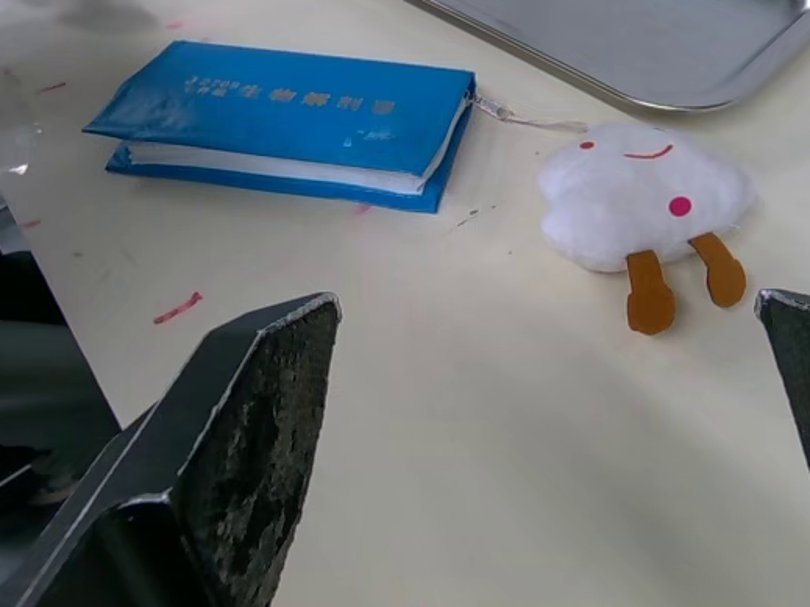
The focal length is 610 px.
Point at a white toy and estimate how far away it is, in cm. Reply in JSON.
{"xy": [643, 202], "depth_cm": 24.0}
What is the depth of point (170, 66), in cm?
31.2
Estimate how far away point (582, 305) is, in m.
0.24
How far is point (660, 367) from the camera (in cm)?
22.0
